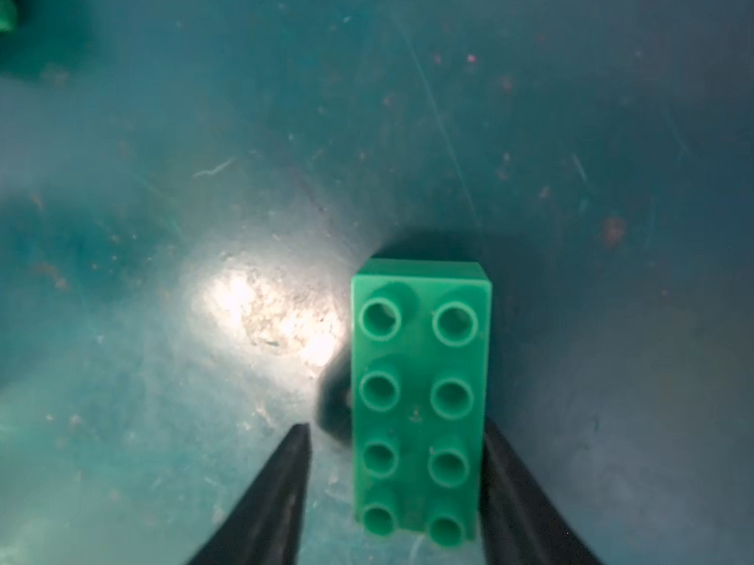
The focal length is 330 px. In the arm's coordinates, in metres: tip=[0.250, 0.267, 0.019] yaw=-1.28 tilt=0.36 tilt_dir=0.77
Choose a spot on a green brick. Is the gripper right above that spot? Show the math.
Green brick: at (419, 398)
Where the gripper would land: (376, 442)
Gap right in the image ≈ 0.013 m
Gap up in the image ≈ 0.022 m
Image right, in the arm's axes = (cos(yaw), sin(yaw)) = (cos(-1.28), sin(-1.28)) = (0.287, -0.958)
Image up, in the arm's axes = (-sin(yaw), cos(yaw)) = (0.958, 0.287)
Move = gap right × image right + gap up × image up = 0.013 × (0.287, -0.958) + 0.022 × (0.958, 0.287) = (0.025, -0.006) m
New position = tip + move = (0.250, 0.267) + (0.025, -0.006) = (0.275, 0.261) m
Distance to move = √(0.025² + (-0.006)²) = 0.026 m
Lined up (within 0.02 m)? 0.026 ≥ 0.02, so no
